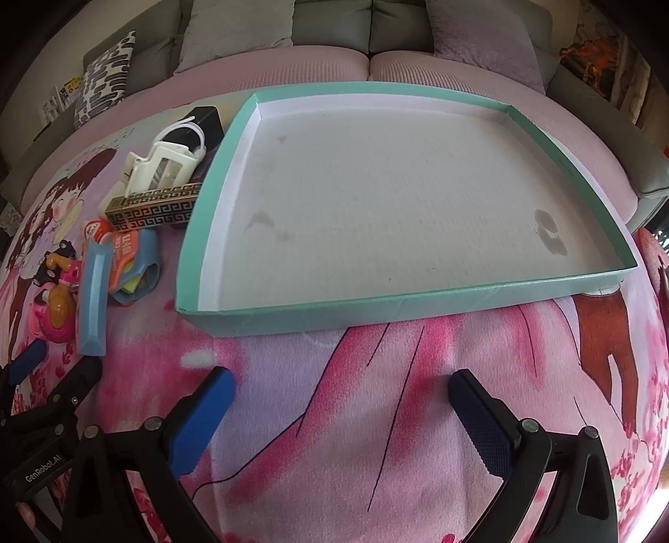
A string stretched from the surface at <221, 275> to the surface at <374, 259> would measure 3.1 inches.
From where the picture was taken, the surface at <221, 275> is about 4.9 inches away.
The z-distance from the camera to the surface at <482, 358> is 4.1 inches.
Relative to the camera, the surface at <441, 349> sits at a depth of 4.3 inches.
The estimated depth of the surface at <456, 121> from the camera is 7.9 inches.
